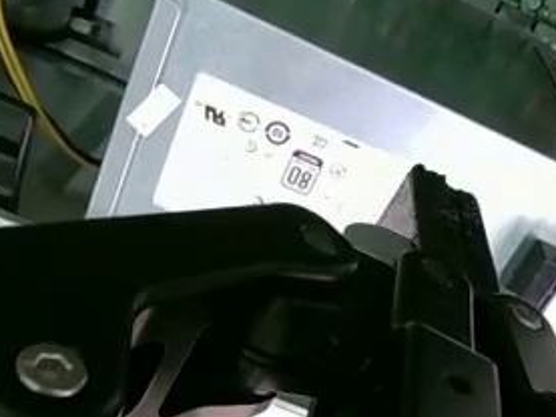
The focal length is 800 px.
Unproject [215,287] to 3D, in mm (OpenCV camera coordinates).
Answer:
(-8, 10, 100)

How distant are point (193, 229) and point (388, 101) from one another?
114 mm

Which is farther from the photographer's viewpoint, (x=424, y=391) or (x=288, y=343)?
(x=288, y=343)

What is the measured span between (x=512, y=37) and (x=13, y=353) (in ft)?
0.943

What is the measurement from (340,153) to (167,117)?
0.155 feet

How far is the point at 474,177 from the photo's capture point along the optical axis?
8.47 inches

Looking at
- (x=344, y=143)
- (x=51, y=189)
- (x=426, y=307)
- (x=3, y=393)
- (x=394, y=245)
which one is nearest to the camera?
(x=3, y=393)

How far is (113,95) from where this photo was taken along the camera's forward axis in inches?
14.33

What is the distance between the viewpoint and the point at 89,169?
0.295 metres

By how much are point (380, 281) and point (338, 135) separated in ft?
0.327

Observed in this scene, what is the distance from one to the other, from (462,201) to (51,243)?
8.8 centimetres

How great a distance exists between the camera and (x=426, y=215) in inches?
5.67

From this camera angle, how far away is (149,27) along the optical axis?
0.210m

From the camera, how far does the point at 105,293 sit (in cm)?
9.0

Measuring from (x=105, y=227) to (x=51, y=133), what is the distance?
20.4 cm

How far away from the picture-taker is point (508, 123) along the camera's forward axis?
0.717ft

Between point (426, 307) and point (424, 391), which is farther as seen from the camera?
point (426, 307)

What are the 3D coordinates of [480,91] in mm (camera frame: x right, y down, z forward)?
(60, -35, 234)

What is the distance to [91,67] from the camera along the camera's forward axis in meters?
0.377

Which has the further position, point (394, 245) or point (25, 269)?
point (394, 245)

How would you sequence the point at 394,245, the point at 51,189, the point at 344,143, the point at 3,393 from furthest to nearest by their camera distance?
the point at 51,189 → the point at 344,143 → the point at 394,245 → the point at 3,393

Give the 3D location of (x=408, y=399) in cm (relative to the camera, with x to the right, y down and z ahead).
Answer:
(1.4, 2.1, 8.3)

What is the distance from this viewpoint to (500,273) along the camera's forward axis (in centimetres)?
22.6
